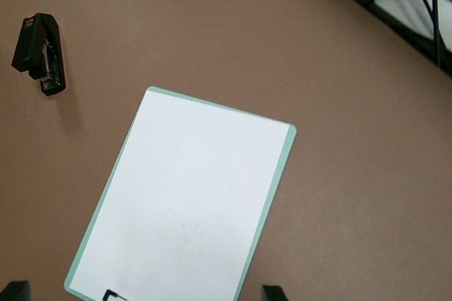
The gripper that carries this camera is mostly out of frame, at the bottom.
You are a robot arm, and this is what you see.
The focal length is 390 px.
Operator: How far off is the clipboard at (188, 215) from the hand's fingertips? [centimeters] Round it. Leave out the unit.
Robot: 34
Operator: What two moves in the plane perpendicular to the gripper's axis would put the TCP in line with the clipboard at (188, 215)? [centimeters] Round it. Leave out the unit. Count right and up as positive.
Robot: [3, -6]
